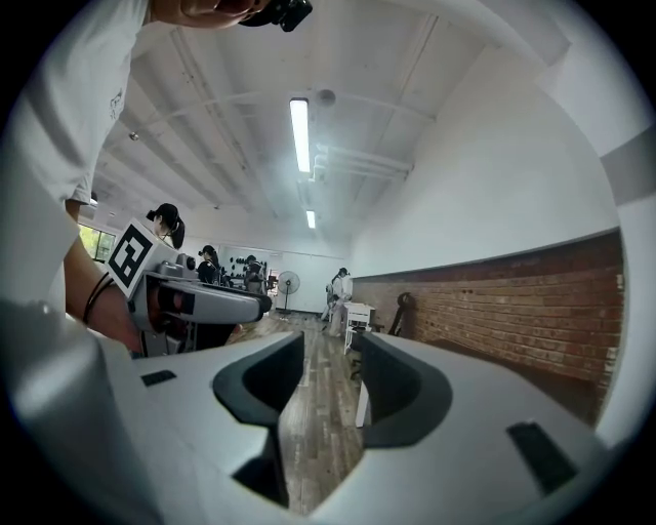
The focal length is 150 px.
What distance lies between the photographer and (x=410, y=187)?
1.858m

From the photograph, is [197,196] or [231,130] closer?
[231,130]

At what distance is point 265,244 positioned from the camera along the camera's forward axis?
4.973m

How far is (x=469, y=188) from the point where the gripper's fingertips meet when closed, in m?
1.472

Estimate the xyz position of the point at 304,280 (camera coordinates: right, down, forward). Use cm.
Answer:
(-94.5, 76.9, 508.7)

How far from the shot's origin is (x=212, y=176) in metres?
3.010

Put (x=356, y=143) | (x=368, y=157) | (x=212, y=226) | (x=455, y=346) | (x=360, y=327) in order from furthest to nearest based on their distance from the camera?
1. (x=212, y=226)
2. (x=360, y=327)
3. (x=356, y=143)
4. (x=368, y=157)
5. (x=455, y=346)

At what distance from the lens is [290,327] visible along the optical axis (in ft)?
11.316

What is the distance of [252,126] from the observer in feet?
6.007

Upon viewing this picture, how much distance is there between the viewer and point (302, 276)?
5094mm

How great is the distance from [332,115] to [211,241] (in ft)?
17.846

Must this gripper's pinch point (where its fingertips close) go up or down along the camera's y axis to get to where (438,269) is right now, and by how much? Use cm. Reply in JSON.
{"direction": "down", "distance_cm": 7.0}

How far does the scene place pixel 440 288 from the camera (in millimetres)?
1370

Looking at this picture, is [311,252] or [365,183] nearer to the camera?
[365,183]

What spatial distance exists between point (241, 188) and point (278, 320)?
3.683 metres

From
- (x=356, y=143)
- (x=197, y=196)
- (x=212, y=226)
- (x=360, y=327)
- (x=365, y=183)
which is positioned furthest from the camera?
(x=212, y=226)

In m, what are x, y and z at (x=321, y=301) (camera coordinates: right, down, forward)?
(-0.397, 1.482, 5.028)

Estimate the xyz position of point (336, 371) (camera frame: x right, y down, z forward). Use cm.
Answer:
(4.6, 155.5, 183.0)

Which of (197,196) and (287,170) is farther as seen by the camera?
(197,196)

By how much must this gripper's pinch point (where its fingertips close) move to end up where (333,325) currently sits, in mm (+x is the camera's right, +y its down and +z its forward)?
(15, 1441, 3126)

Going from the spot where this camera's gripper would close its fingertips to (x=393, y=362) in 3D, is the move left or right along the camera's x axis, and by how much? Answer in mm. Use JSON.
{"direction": "right", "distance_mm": 37}

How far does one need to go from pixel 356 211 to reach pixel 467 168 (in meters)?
3.106

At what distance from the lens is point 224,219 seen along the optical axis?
15.800ft

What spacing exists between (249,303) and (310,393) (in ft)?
6.143

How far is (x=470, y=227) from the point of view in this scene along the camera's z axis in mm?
929

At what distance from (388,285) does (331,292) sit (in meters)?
1.325

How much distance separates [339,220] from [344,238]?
90.2cm
